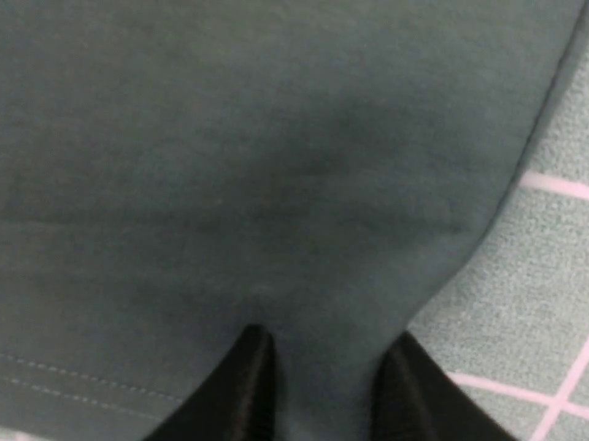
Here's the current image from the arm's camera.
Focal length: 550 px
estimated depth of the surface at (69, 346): 0.120 m
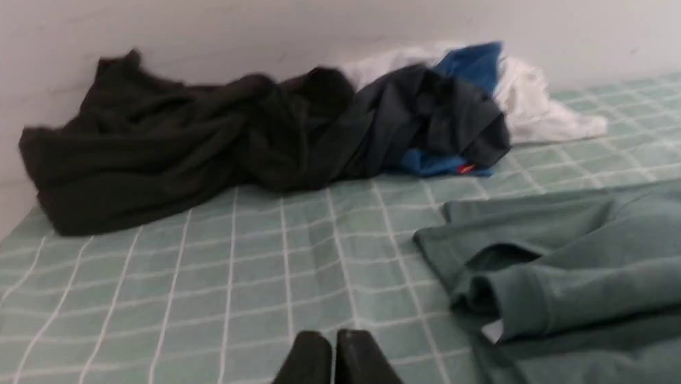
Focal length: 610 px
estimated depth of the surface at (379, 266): 0.487 m
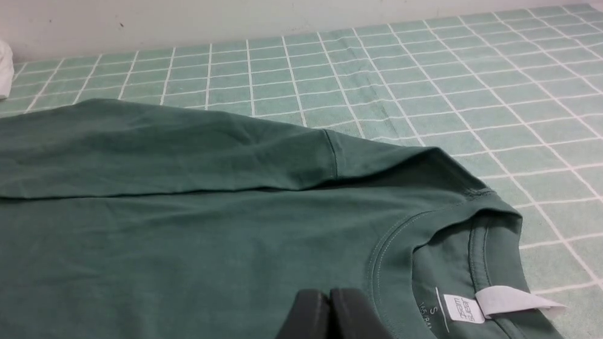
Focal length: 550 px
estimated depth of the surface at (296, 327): 0.095 m
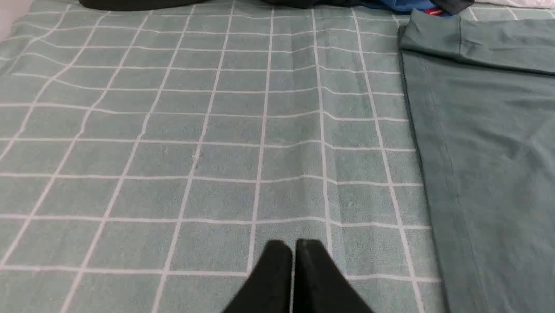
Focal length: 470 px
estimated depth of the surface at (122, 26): 0.520 m
